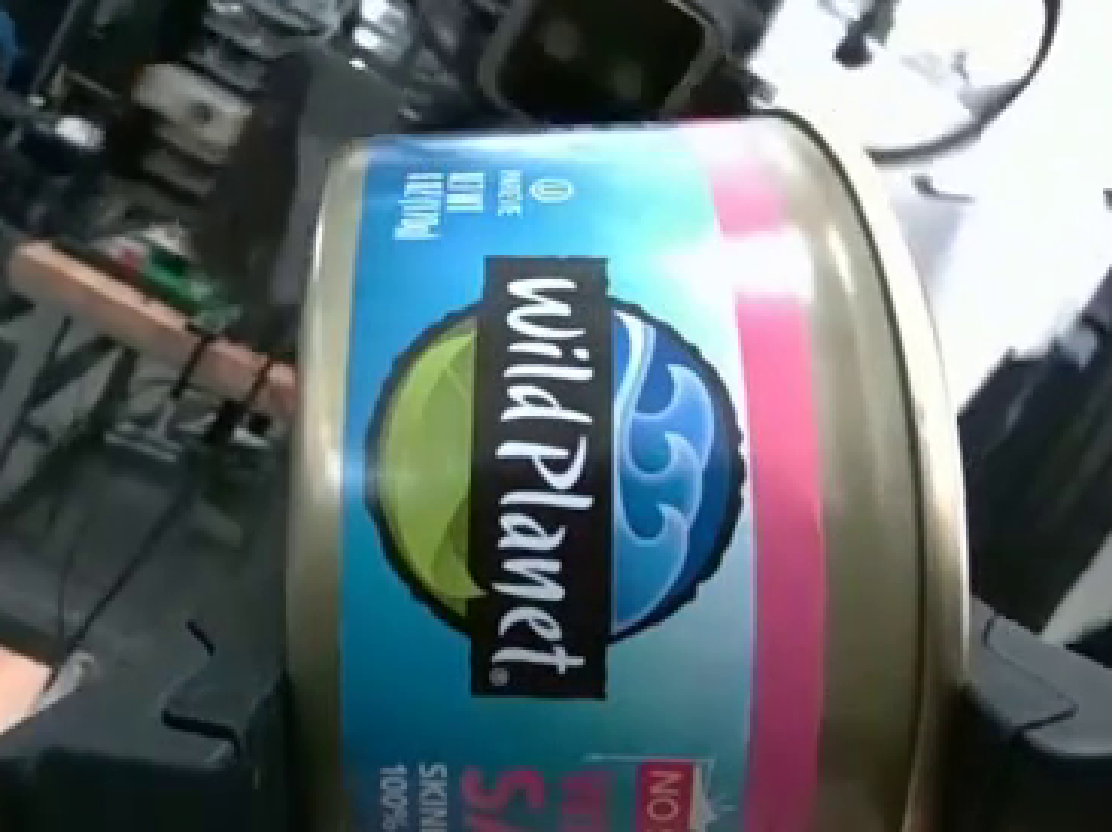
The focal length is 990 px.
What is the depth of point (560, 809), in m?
0.072
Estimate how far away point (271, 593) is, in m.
0.078
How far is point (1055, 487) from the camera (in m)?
0.518
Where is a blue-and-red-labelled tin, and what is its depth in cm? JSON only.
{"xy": [624, 611], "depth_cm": 7.2}
